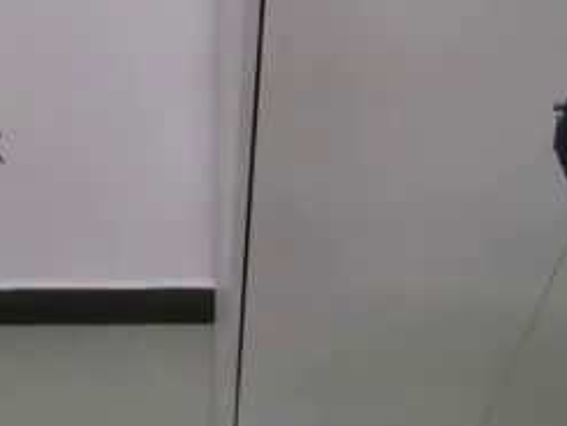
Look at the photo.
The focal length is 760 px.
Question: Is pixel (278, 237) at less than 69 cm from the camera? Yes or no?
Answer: Yes

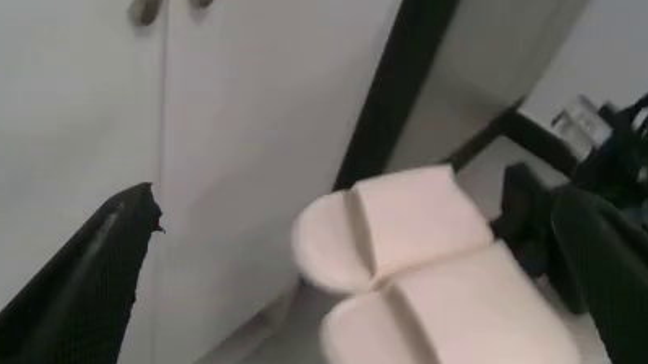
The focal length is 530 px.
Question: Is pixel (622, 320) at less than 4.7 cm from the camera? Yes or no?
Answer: No

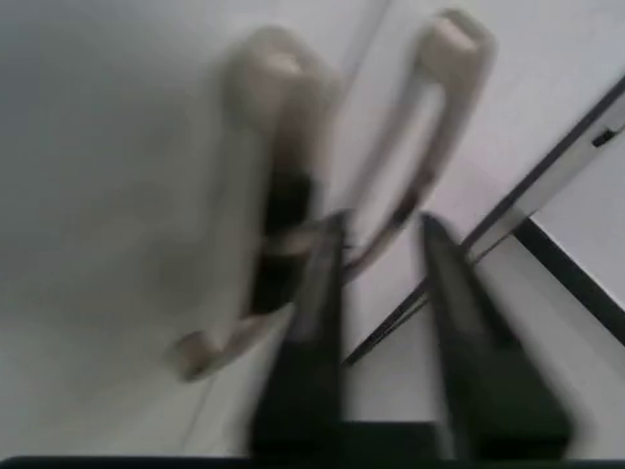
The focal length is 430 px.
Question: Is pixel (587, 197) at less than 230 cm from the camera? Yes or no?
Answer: Yes

